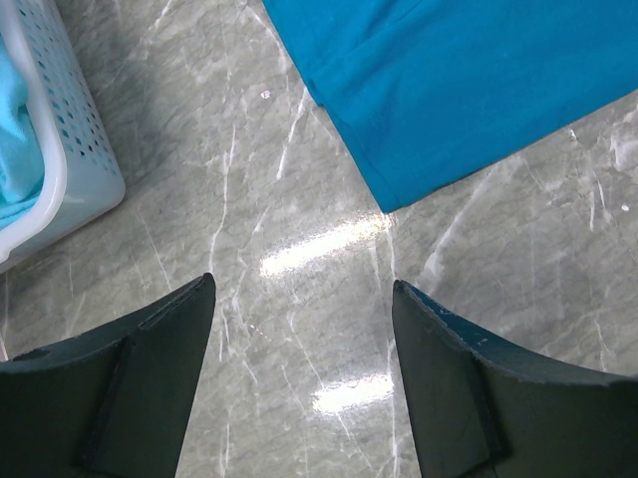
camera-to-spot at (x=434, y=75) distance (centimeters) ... 26.5
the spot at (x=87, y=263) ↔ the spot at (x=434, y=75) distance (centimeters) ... 32.2
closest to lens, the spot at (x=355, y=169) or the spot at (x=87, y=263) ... spot at (x=355, y=169)
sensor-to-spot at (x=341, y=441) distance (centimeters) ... 28.2
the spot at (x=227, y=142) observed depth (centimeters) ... 30.8
